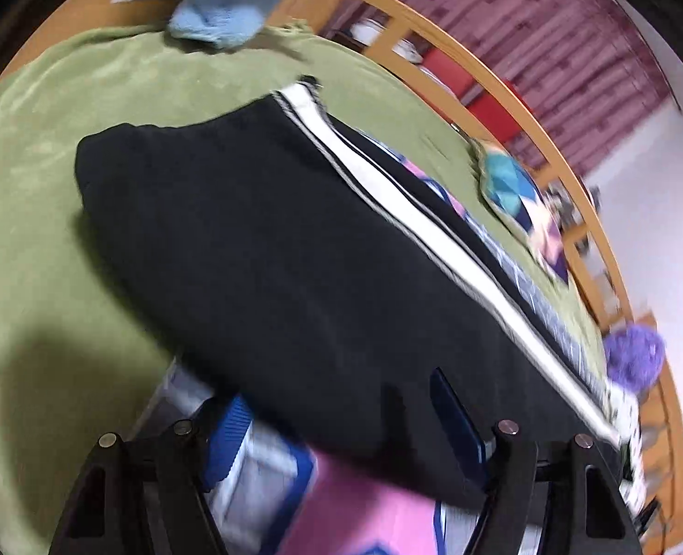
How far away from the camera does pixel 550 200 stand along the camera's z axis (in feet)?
4.697

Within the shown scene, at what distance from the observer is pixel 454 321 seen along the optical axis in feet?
0.619

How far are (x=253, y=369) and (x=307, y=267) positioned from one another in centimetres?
5.9

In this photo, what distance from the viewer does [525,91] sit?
1423 mm

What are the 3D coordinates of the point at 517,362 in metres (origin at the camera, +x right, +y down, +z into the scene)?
(0.158, 0.074, 0.212)

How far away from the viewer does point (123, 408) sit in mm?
69

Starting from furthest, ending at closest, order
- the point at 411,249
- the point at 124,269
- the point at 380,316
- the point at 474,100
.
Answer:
the point at 474,100 → the point at 411,249 → the point at 380,316 → the point at 124,269

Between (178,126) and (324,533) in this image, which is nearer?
(324,533)

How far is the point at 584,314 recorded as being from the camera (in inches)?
32.91

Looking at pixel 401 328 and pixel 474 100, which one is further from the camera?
pixel 474 100

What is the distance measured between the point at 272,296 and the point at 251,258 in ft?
0.069

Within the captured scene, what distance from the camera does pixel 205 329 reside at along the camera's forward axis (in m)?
0.098

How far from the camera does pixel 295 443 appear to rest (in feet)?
0.329

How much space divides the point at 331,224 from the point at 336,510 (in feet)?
0.490

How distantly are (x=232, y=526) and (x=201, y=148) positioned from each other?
0.187m

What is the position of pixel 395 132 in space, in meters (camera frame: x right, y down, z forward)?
(0.087, -0.238, 0.418)

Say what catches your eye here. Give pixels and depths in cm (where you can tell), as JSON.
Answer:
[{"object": "bed", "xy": [50, 169]}, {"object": "black pants", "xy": [268, 233], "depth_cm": 13.9}]

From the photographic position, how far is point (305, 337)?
0.393 feet
